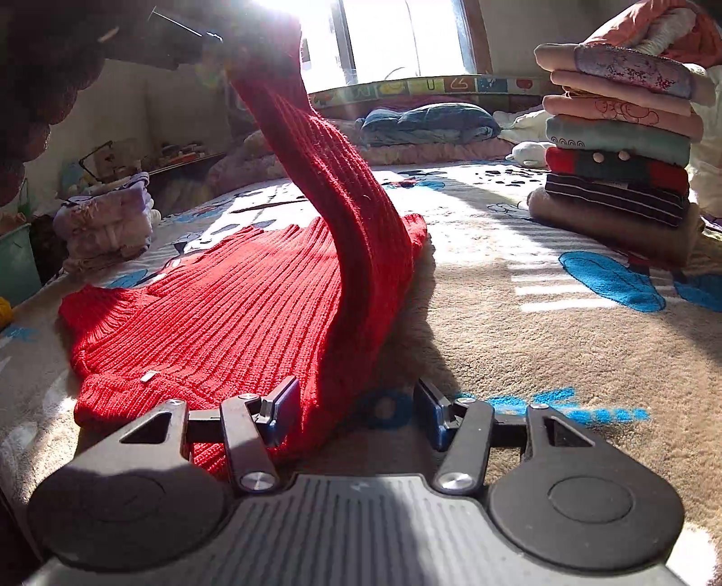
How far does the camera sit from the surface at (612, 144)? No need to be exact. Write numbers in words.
Ten inches.
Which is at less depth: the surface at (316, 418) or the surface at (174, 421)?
The surface at (174, 421).
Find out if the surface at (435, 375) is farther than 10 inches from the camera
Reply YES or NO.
NO.
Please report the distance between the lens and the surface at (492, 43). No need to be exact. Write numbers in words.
Forty-nine inches.
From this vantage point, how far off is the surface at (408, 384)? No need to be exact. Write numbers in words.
Seven inches.
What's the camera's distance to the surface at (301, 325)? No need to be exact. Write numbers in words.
Nine inches.
